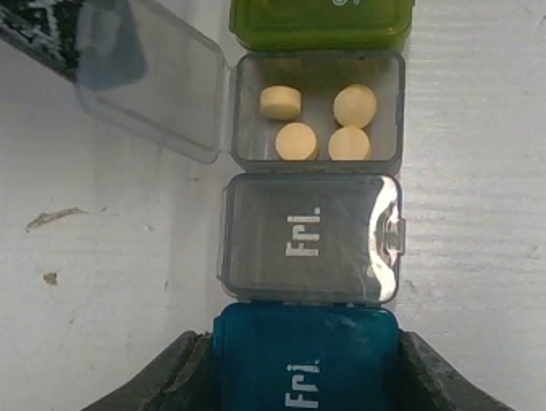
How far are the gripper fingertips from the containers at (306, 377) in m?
0.018
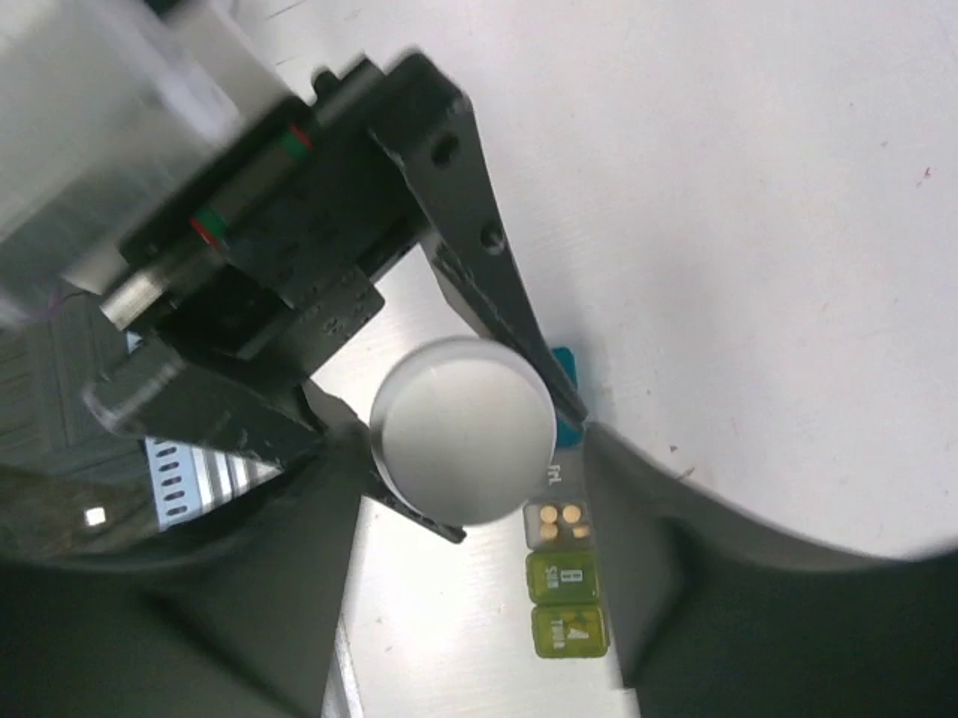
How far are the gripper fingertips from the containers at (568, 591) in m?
0.210
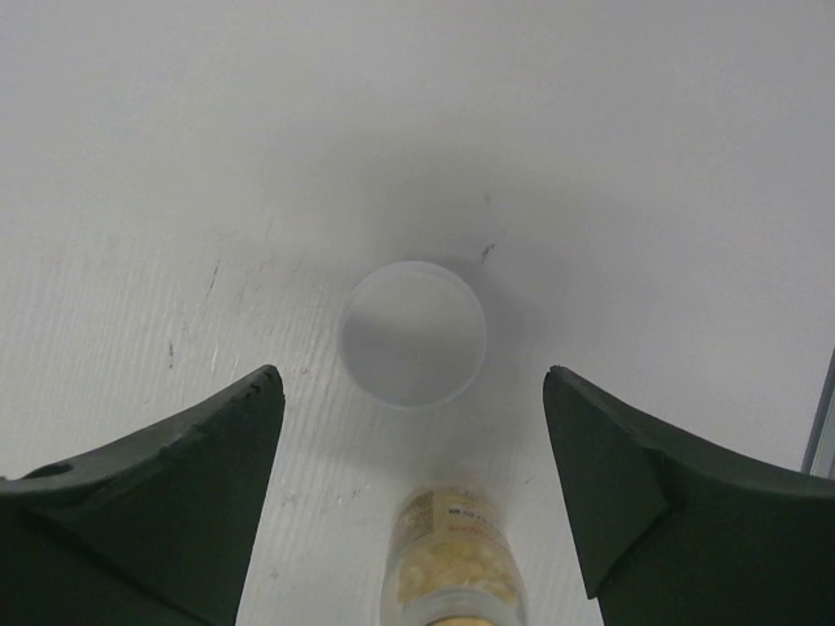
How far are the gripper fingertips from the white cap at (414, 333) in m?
0.014
